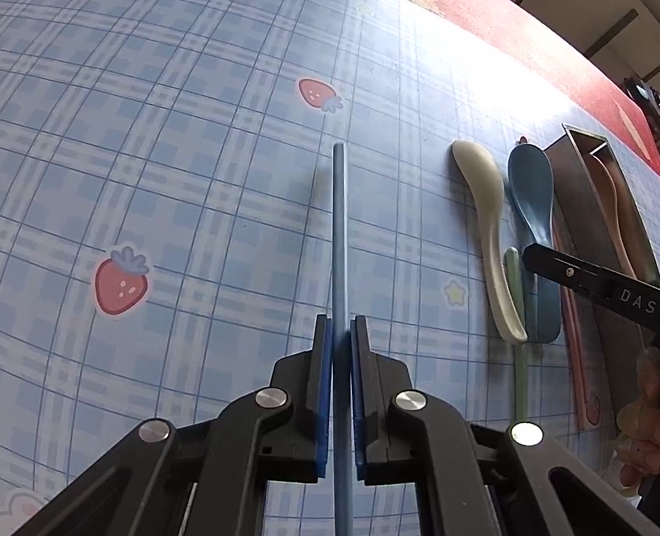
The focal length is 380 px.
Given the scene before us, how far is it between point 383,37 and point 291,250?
204mm

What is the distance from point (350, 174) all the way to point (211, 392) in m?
0.136

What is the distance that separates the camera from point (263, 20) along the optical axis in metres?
0.224

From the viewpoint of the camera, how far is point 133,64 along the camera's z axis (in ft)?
0.580

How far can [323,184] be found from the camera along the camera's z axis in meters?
0.199

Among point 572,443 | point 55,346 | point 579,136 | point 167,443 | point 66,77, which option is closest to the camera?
point 167,443

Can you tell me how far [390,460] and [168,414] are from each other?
0.107 meters

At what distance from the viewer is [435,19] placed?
0.310 m

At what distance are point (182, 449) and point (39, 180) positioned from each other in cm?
15.3

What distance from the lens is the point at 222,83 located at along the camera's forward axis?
0.640 feet

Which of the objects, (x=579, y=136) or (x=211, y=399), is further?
(x=579, y=136)

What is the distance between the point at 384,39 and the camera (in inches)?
10.39

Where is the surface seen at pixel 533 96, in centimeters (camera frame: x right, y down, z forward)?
(22.0, -17.9, 33.3)

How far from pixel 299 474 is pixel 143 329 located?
105 mm

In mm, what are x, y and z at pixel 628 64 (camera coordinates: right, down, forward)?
(1276, -821, 1060)

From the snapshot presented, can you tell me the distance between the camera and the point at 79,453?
0.118m

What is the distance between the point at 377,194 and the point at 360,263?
44mm

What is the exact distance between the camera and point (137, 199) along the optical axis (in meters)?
0.160

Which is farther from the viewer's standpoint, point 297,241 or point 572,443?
point 572,443

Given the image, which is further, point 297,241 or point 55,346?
point 297,241

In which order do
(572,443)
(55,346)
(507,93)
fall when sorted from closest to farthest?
(55,346) → (572,443) → (507,93)

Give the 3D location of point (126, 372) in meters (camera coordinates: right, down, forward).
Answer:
(-0.084, 0.045, 0.137)

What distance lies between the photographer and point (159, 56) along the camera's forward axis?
185 millimetres
